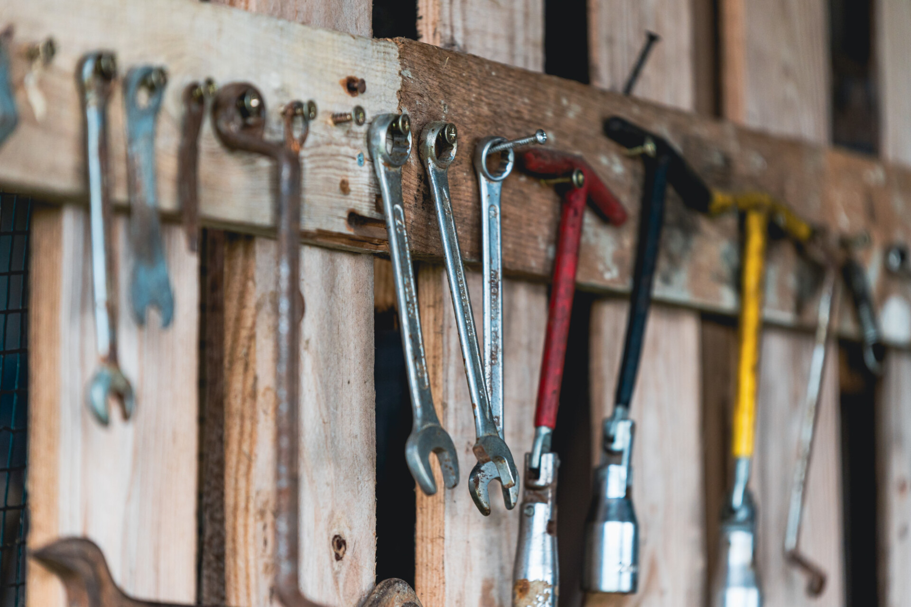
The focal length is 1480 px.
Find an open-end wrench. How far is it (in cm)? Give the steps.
Pixel: (465, 321)
Edge pixels: (432, 122), (489, 512)
Span in pixels = √((489 − 432)² + (512 − 122)²) = 394 px
True span ≈ 17.3 cm
Depth = focal length × true span / span in pixels = 1480 × 17.3 / 394 = 65.0 cm
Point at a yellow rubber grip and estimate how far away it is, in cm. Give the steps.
Pixel: (750, 331)
Edge pixels: (742, 457), (757, 207)
Span in pixels = √((757 − 742)² + (457 − 207)²) = 250 px
True span ≈ 13.6 cm
Depth = focal length × true span / span in pixels = 1480 × 13.6 / 250 = 80.5 cm
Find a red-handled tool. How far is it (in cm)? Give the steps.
Pixel: (565, 271)
Edge pixels: (537, 468), (576, 157)
Span in pixels = √((576 − 537)² + (468 − 157)²) = 313 px
True span ≈ 15.2 cm
Depth = focal length × true span / span in pixels = 1480 × 15.2 / 313 = 71.9 cm
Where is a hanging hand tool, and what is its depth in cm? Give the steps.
Pixel: (618, 429)
Edge pixels: (604, 590), (662, 138)
Span in pixels = √((662 − 604)² + (590 − 138)²) = 456 px
True span ≈ 22.2 cm
Depth = focal length × true span / span in pixels = 1480 × 22.2 / 456 = 72.1 cm
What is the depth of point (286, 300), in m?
0.617
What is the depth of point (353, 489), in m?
0.663
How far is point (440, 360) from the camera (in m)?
0.698
